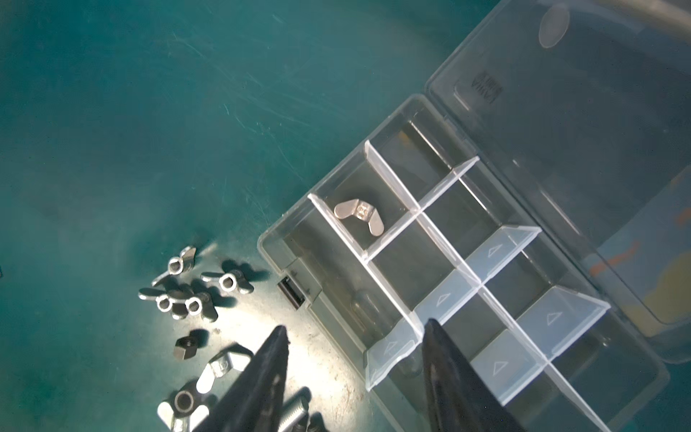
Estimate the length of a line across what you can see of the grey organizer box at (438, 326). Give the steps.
Actual size ≈ 19.8 cm
Opposite edges: (366, 388), (547, 235)
Size in the image = √((547 - 366)² + (388 - 235)²) = 237 px
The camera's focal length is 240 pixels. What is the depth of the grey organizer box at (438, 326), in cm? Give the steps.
Depth = focal length × actual size / size in the image = 240 × 19.8 / 237 = 20.1 cm
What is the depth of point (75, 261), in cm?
27.9
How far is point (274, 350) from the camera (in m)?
0.090
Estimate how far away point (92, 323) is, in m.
0.274
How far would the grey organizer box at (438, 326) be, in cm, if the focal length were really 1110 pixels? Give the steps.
Depth = focal length × actual size / size in the image = 1110 × 19.8 / 237 = 92.7 cm
